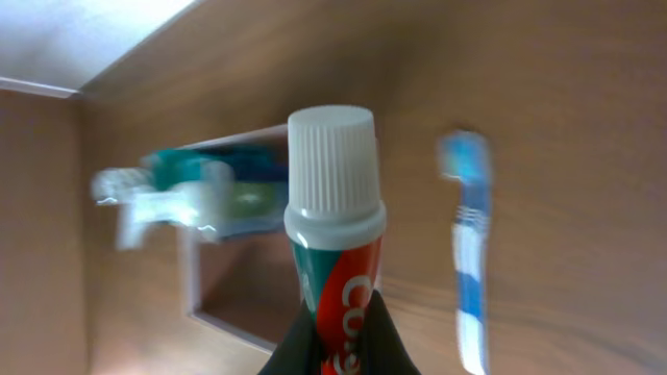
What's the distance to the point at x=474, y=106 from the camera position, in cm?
26.7 centimetres

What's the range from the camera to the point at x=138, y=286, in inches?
27.7 inches

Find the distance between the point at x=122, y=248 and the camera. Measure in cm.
75.9 centimetres

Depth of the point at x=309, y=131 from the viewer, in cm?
6.2 centimetres

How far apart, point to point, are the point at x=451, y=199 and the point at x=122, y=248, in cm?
75.6 centimetres

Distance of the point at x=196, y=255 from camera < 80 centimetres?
yep

